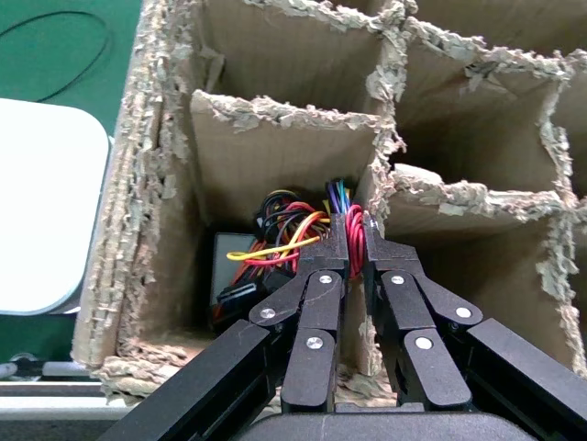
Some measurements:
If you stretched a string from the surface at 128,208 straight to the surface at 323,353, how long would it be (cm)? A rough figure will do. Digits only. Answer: 9
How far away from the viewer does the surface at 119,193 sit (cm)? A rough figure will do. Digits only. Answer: 14
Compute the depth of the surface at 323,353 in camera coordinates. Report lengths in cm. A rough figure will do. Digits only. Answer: 9
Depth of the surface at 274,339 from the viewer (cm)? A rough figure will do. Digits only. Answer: 10
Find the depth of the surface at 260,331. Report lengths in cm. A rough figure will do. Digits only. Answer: 9
